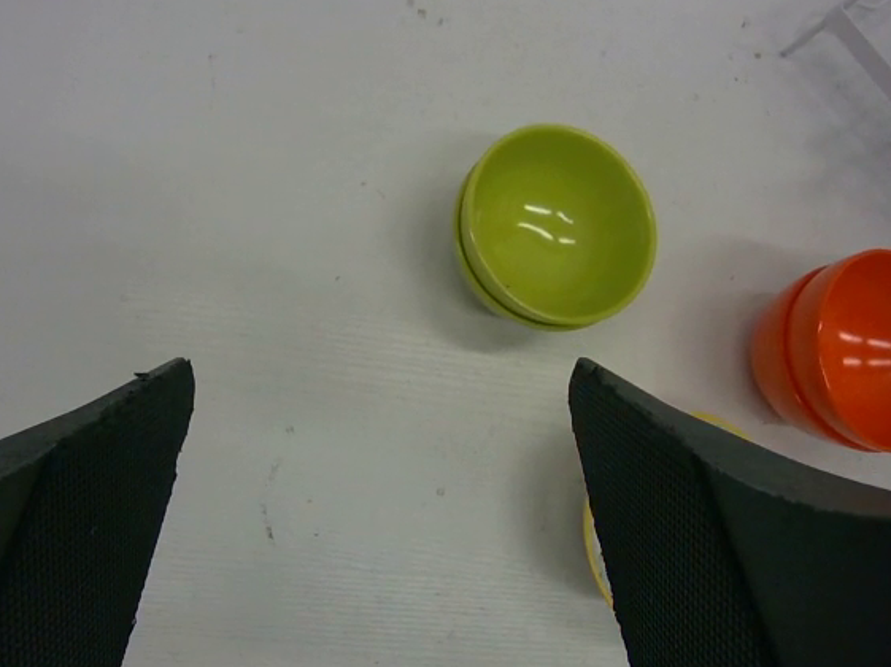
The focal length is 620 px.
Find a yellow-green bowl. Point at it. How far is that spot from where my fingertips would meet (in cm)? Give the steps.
Where the fingertips would meet: pixel (374, 401), depth ≈ 14.8 cm
Yellow-green bowl: pixel (558, 226), depth ≈ 37.9 cm
Ahead = object depth - fingertip depth = 37.9 - 14.8 = 23.1 cm
Right of the fingertips ≈ 10.0 cm
Down from the fingertips ≈ -6.9 cm
Distance = √(ahead² + right² + down²) = √(23.1² + 10.0² + (-6.9)²) = 26.1 cm
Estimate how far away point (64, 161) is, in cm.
35.3
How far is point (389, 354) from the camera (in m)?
0.36
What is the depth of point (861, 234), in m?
0.45
